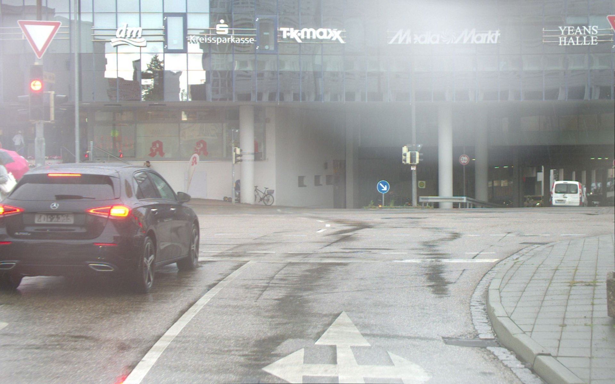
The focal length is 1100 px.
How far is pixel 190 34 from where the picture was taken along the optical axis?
57.1 m

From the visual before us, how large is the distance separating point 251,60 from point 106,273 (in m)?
46.5

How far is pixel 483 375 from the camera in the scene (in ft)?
26.4

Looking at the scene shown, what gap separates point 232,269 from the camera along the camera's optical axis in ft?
49.1

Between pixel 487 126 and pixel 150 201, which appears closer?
pixel 150 201

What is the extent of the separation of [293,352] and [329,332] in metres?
1.11

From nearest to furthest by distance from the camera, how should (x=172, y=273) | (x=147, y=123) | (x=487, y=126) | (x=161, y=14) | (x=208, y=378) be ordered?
(x=208, y=378)
(x=172, y=273)
(x=161, y=14)
(x=147, y=123)
(x=487, y=126)

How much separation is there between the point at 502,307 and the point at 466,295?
1438mm

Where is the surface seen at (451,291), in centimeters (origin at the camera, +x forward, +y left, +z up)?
(1274, -170, -119)

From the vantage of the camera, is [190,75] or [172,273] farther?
[190,75]

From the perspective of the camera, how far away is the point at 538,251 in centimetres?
1775

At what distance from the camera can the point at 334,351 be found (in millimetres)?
8805

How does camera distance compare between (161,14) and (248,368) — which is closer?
(248,368)

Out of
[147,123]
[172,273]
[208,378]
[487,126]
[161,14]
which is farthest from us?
[487,126]

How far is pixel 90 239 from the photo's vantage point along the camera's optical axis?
1173cm

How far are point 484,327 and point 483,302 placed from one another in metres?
1.62

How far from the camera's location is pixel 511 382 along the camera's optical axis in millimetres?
7912

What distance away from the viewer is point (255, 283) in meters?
13.3

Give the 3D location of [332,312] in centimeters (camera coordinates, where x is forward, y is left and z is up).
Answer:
(1114, -28, -125)

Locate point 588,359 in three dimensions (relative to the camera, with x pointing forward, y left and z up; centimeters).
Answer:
(830, -215, -129)

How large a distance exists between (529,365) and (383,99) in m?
50.8

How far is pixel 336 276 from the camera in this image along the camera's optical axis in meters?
14.1

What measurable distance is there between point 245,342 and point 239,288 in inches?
140
